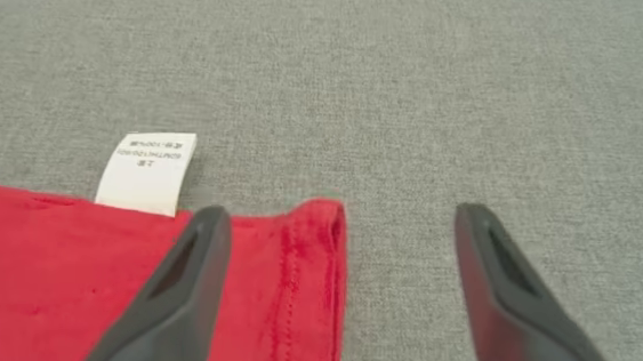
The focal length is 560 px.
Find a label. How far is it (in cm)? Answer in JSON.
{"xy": [145, 170], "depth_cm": 18.7}
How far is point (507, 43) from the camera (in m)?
0.274
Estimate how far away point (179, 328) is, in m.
0.082
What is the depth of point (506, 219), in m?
0.201
